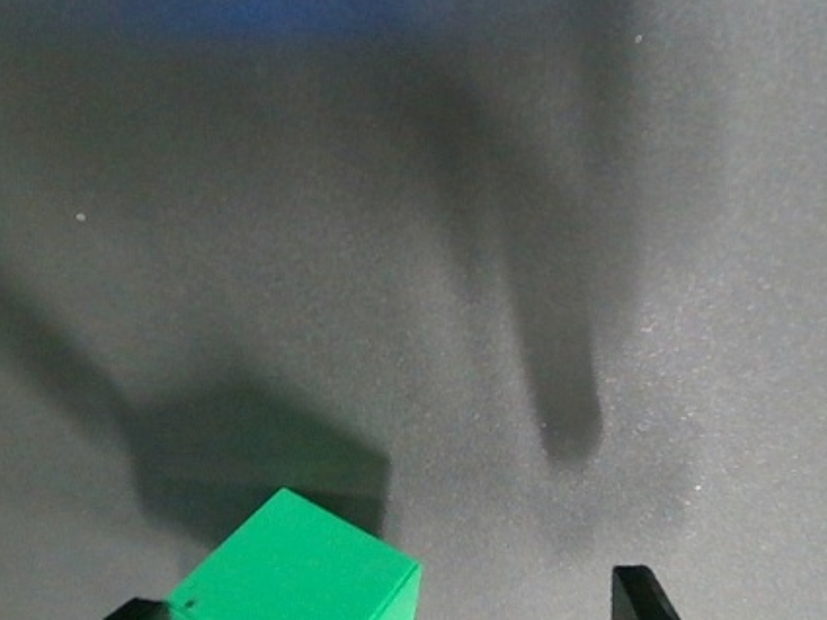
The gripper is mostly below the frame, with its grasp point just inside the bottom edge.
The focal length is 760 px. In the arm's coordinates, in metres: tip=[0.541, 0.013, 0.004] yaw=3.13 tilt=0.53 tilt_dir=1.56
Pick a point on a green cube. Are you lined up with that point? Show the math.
Green cube: at (293, 617)
Where the gripper would land: (393, 617)
Offset right in the picture ≈ -0.015 m
Offset up in the picture ≈ 0.025 m
Picture right, in the arm's axes = (cos(yaw), sin(yaw)) = (cos(3.13), sin(3.13)) = (-1.000, 0.012)
Picture up, in the arm's axes = (-sin(yaw), cos(yaw)) = (-0.012, -1.000)
Move = offset right × picture right + offset up × picture up = -0.015 × (-1.000, 0.012) + 0.025 × (-0.012, -1.000) = (0.015, -0.025) m
New position = tip + move = (0.541, 0.013) + (0.015, -0.025) = (0.556, -0.012) m
Distance to move = √(0.015² + (-0.025)²) = 0.029 m
Lined up (within 0.02 m)? 0.029 ≥ 0.02, so no
